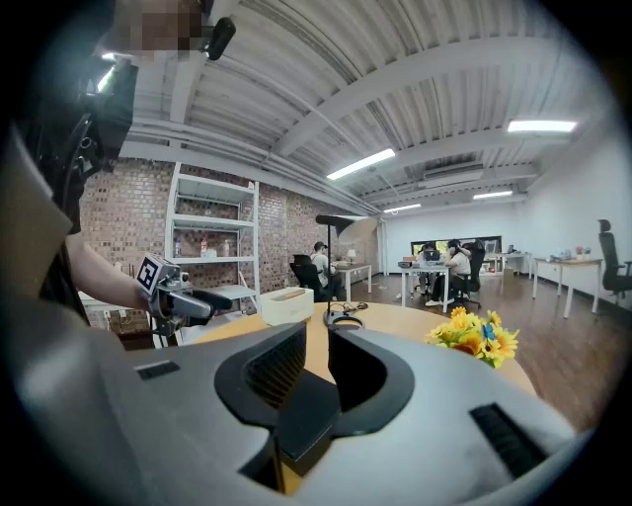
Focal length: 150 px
From this vantage point, how far off is the spot at pixel [407, 205]? (in m) Number only.
Answer:
4.49
whats closer to the camera the spot at pixel [272, 174] or the spot at pixel [231, 154]
Answer:
spot at pixel [231, 154]
the camera and the spot at pixel [263, 309] more than 1.3 m apart? (Y/N)
Answer:
N
What's the straight distance from the spot at pixel [249, 216] over to the spot at pixel [428, 165]? (in m) Number only.
Answer:
3.94
